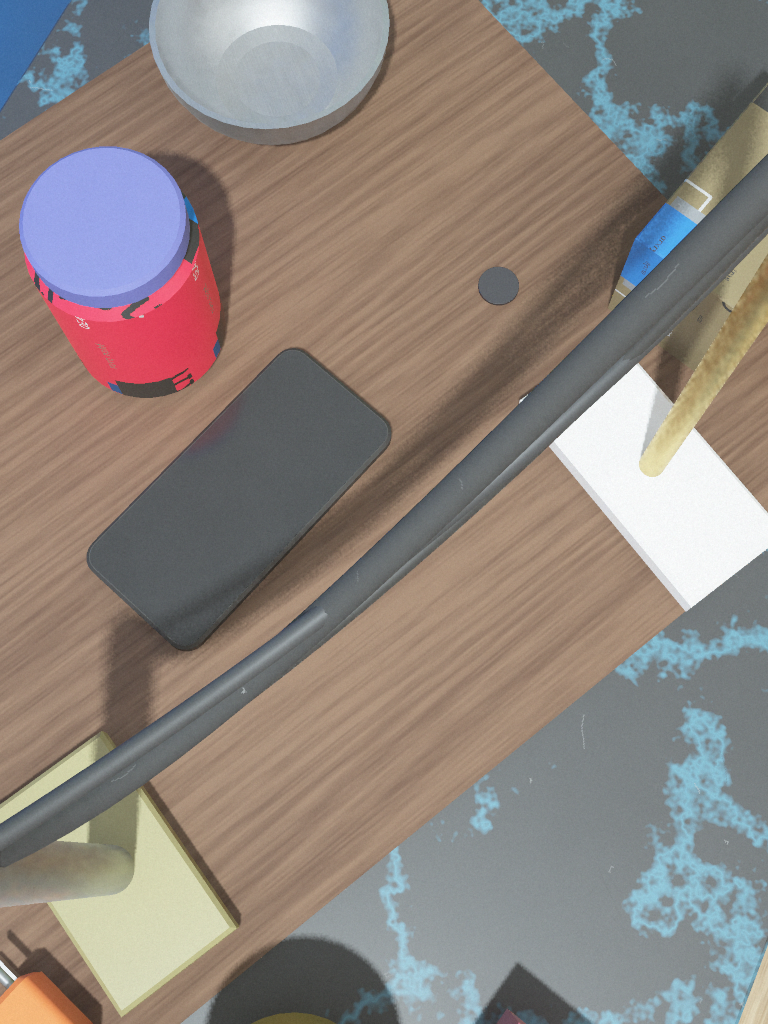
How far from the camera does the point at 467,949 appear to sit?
0.55m

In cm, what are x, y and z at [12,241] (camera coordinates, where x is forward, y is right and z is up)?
(63.8, -18.7, 13.6)

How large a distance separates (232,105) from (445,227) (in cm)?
12.8

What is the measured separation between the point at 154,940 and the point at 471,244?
0.36 m

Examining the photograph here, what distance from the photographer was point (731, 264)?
0.33 metres

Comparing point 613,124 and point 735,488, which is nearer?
point 735,488

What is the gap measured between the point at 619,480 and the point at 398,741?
15.7cm

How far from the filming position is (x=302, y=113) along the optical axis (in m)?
0.65

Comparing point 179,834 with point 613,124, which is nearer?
point 179,834

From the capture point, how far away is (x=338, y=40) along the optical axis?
0.66 meters

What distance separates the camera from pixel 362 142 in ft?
2.14

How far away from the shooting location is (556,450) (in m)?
0.60

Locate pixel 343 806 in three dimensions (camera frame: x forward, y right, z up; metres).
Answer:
(0.563, -0.018, -0.131)

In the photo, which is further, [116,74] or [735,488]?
[116,74]

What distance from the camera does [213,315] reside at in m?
0.58

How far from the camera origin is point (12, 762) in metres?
0.57

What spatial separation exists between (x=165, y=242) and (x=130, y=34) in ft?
0.73

